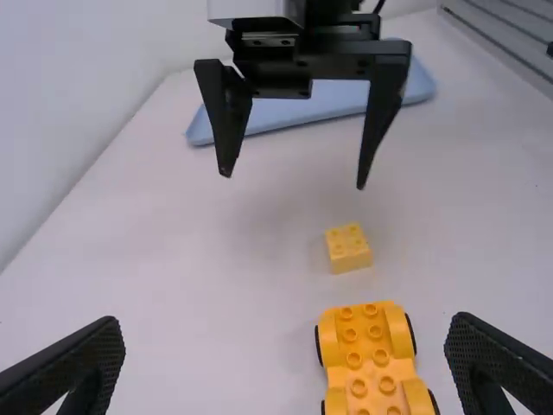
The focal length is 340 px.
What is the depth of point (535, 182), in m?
0.305
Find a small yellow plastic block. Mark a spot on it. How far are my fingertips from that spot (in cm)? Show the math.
Where the fingertips would meet: at (285, 333), depth: about 9.5 cm
Small yellow plastic block: at (350, 254), depth: about 27.3 cm
Ahead = object depth - fingertip depth = 27.3 - 9.5 = 17.8 cm
Right of the fingertips: about 5.3 cm
Down from the fingertips: about 0.1 cm
Straight-line distance = sqrt(ahead^2 + right^2 + down^2) = sqrt(17.8^2 + 5.3^2 + 0.1^2) = 18.6 cm
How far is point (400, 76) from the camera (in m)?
0.194
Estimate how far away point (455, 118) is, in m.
0.415
